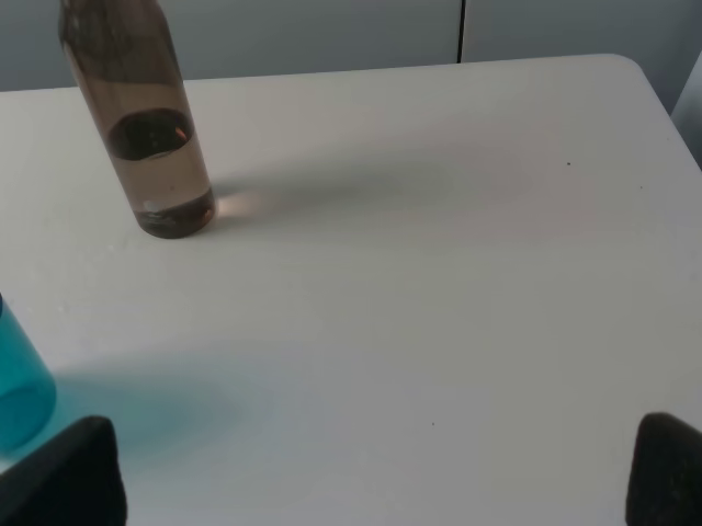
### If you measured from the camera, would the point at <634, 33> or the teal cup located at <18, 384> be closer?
The teal cup located at <18, 384>.

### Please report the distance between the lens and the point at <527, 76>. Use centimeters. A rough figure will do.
Approx. 66 cm.

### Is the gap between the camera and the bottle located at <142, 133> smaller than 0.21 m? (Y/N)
N.

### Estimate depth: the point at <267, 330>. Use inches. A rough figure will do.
Approx. 18 in.

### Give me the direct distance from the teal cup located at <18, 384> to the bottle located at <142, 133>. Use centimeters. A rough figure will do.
Approx. 18 cm.

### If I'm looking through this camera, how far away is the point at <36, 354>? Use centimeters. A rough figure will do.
Approx. 40 cm.

